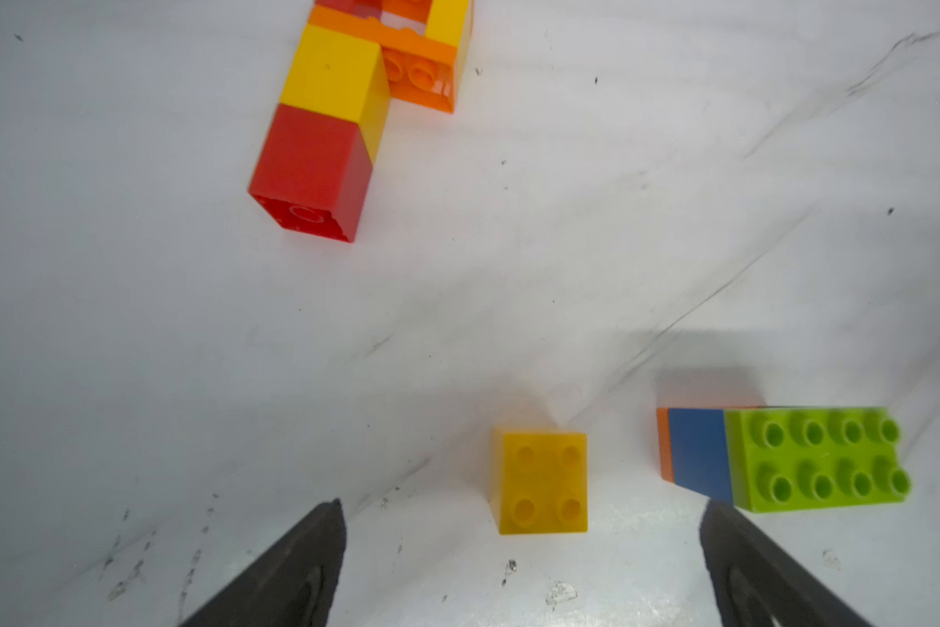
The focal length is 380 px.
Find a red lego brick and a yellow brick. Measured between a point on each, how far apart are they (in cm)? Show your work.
Red lego brick: pixel (313, 172), depth ≈ 14.9 cm
Yellow brick: pixel (538, 458), depth ≈ 13.3 cm
Difference across the image ≈ 13.3 cm
Depth difference = 14.9 - 13.3 = 1.6 cm
Straight-line distance = √(difference across the image² + depth difference²) = √(13.3² + 1.6²) = 13.4 cm
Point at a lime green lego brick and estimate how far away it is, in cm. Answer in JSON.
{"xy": [808, 458], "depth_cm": 13.4}
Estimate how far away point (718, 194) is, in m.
0.221
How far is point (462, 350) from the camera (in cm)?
17.6
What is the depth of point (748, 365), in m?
0.202
